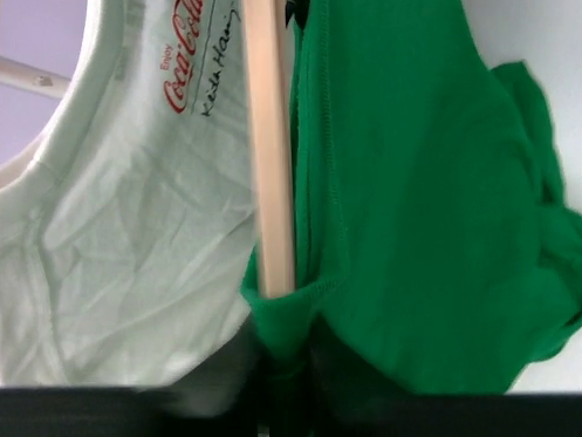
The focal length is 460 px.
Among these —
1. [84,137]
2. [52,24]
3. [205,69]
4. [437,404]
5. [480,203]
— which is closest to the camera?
[437,404]

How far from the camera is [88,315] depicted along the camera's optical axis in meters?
0.24

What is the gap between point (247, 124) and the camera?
12.07 inches

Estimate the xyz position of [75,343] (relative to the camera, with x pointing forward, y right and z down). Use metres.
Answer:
(0.243, -0.116, 0.067)

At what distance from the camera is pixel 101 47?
0.673 ft

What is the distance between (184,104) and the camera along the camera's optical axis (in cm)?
25.5

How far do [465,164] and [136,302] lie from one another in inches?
9.39

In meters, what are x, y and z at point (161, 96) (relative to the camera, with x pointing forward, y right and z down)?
(0.240, -0.067, -0.062)

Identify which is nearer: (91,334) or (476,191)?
(91,334)

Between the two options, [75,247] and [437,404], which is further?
[75,247]

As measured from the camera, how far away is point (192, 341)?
325mm

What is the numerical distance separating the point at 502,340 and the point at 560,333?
0.04 metres

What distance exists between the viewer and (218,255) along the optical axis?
0.32 meters

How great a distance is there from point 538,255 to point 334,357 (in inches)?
11.33

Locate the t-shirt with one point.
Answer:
[412, 195]

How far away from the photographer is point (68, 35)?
52.6 centimetres

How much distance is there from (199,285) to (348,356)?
232 millimetres

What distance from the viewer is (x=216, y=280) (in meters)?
0.33
